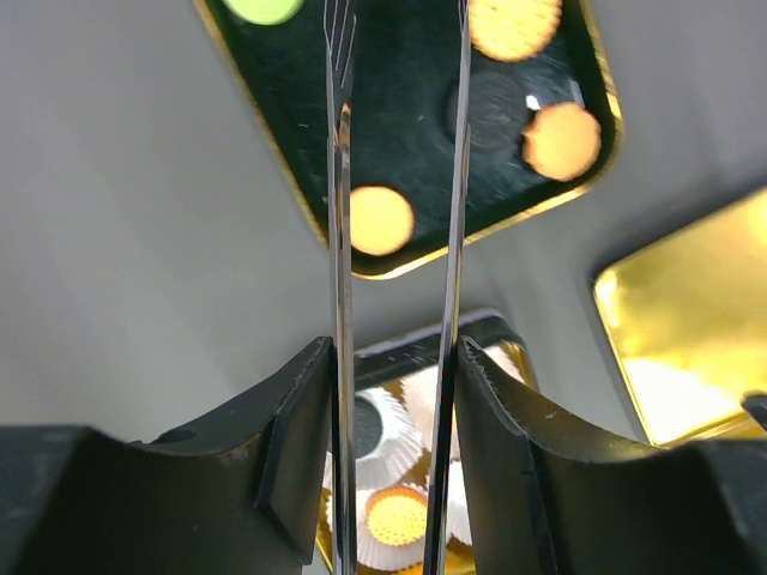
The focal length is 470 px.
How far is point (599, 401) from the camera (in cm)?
34.1
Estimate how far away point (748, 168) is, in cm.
29.0
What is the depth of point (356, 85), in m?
0.27
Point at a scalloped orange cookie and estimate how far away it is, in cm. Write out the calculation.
Location: (512, 30)
Edges: (471, 30), (555, 30)
Span in the image = 555 - 471 = 84 px
Real span ≈ 4.6 cm
Distance from the camera = focal length * real span / span in the image = 470 * 4.6 / 84 = 25.7 cm
